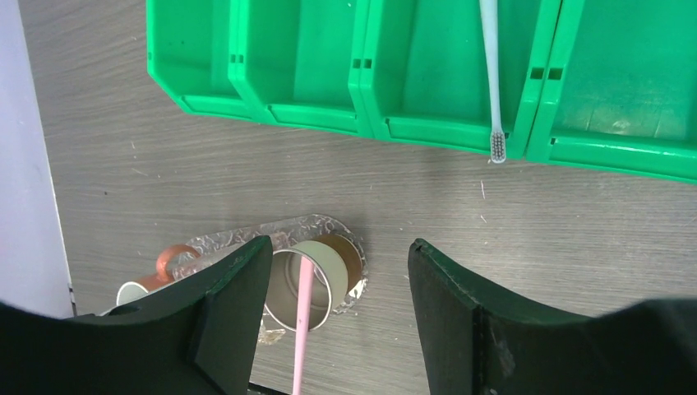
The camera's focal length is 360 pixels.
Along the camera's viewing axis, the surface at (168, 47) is 36.7 cm out.
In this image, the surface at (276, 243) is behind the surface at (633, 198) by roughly 15.0 cm.
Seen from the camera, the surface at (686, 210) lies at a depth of 25.3 cm.
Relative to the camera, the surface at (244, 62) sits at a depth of 30.7 cm.
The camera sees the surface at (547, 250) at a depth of 29.7 cm.
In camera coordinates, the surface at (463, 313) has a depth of 8.2 cm.
